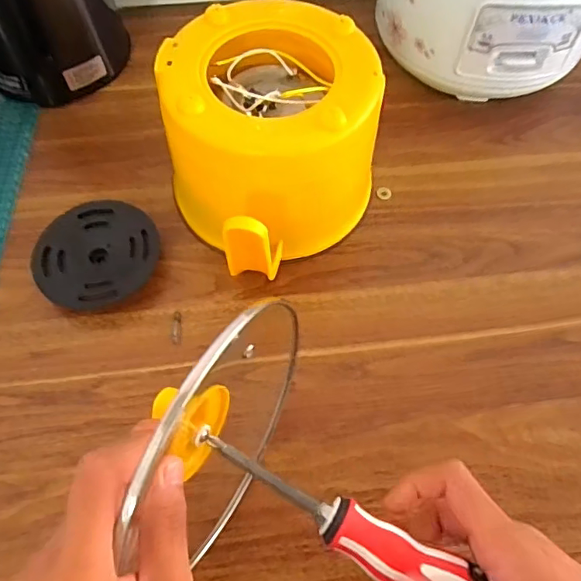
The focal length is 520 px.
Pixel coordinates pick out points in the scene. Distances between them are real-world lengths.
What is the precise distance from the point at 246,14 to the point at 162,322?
0.236m

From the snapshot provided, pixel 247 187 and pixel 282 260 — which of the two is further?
pixel 282 260

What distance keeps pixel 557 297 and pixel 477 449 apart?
0.140 meters

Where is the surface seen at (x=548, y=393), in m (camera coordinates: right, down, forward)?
(0.182, 0.072, 0.368)

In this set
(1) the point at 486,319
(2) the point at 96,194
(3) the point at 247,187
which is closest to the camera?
(3) the point at 247,187

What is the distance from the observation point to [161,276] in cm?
41.1

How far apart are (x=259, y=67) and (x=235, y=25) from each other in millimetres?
37

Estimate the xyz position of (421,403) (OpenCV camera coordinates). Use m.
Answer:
(0.091, 0.079, 0.364)

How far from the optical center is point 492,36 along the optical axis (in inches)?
16.69

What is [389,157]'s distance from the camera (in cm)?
47.4

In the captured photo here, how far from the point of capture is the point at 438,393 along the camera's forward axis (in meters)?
0.367

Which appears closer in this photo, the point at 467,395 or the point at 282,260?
the point at 467,395

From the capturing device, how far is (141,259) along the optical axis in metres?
0.400

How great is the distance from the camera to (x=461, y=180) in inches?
18.00

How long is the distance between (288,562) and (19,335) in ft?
0.817

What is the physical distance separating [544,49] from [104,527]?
47.4 cm

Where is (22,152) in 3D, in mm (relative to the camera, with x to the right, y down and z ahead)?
(-245, -126, 466)

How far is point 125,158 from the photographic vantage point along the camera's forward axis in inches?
18.35

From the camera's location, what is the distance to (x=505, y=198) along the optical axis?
1.467 ft

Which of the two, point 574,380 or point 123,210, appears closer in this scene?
point 574,380

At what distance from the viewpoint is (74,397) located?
1.184 ft

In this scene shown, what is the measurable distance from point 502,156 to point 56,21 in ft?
1.387

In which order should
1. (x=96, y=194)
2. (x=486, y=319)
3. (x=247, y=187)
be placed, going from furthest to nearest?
(x=96, y=194) > (x=486, y=319) > (x=247, y=187)
